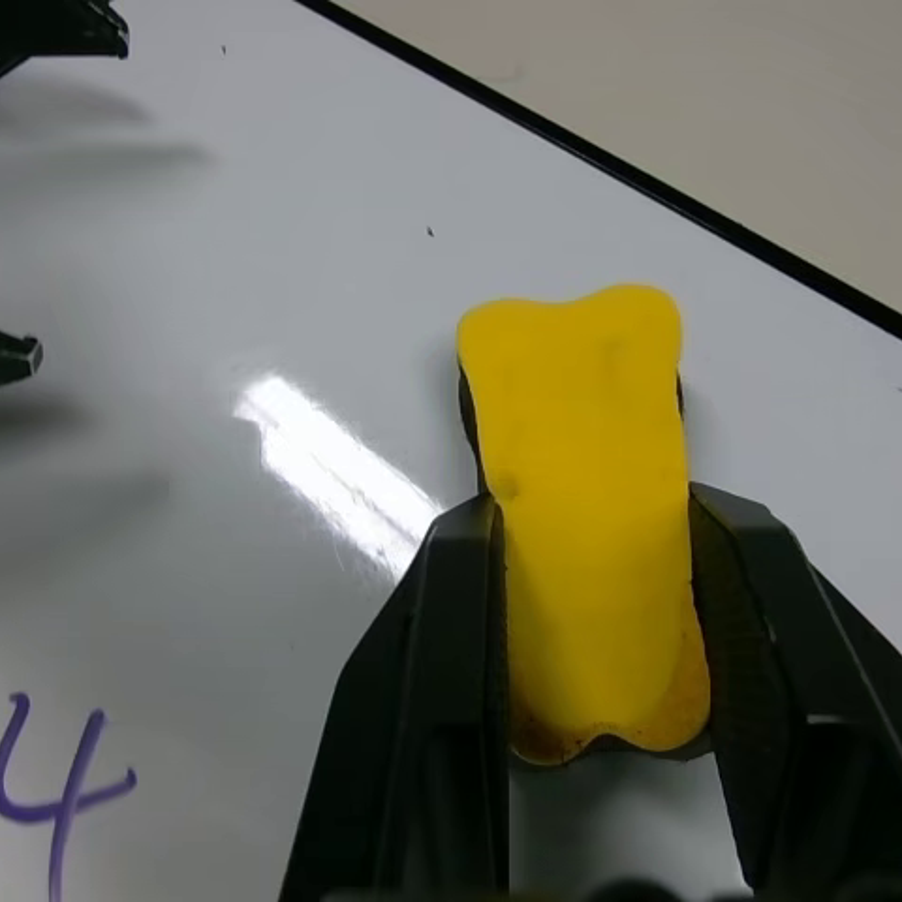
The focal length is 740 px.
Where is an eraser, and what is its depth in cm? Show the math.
Position in the image: (585, 506)
Endpoints: (564, 302), (618, 740)
Span in pixels = sqrt((618 - 564)^2 + (740 - 302)^2) = 441 px
Physical span ≈ 6.1 cm
Distance = focal length * physical span / span in pixels = 740 * 6.1 / 441 = 10.2 cm
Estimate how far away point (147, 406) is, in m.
0.131
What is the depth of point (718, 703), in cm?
8.4
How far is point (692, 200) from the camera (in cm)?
14.3
